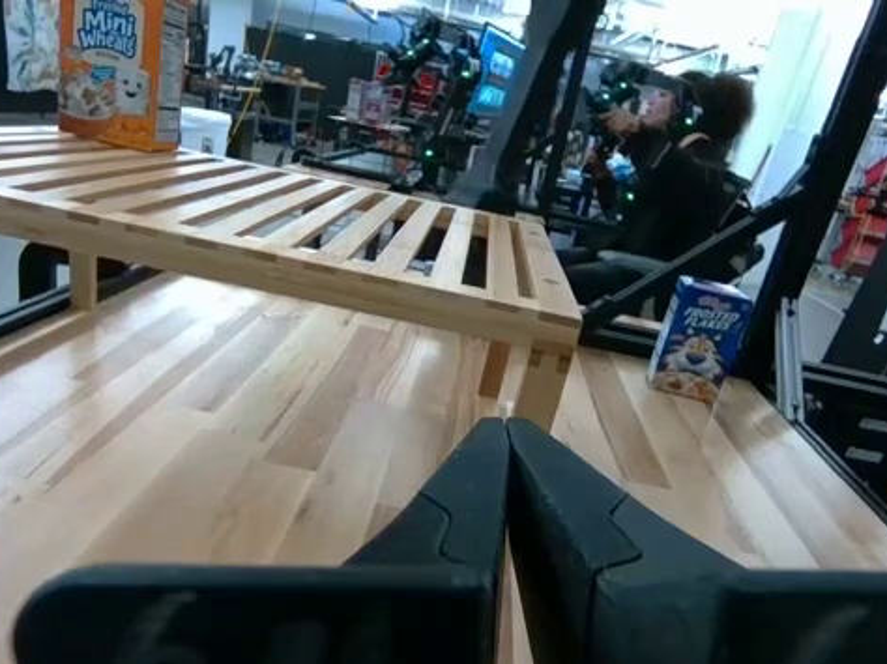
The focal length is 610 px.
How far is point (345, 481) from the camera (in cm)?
40.5
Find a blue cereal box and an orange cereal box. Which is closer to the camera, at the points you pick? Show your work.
Blue cereal box: at (706, 318), depth: about 63.9 cm
Orange cereal box: at (120, 34), depth: about 41.6 cm
Compare the depths: 41.6 < 63.9
Closer: orange cereal box
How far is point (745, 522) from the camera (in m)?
0.453
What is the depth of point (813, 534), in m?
0.454
